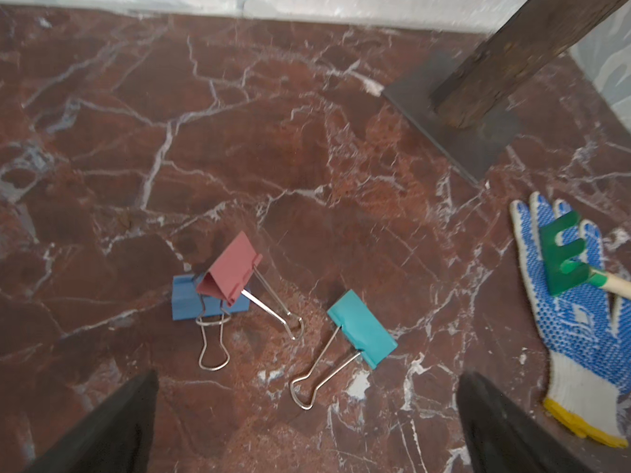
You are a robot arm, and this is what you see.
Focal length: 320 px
(1) If the pink clip @ [229, 273] started tipping sideways toward the glove, which side of the pink clip @ [229, 273], left or right as the camera sees it, would need a brace?
Solution: Right
(2) Answer true or false: the blue binder clip @ [374, 344] is to the right of the pink clip @ [229, 273].
Solution: True
(3) Once the picture is given a quarter turn to the left, is the glove positioned higher or lower than the blue binder clip @ [374, 344]?
Solution: Higher
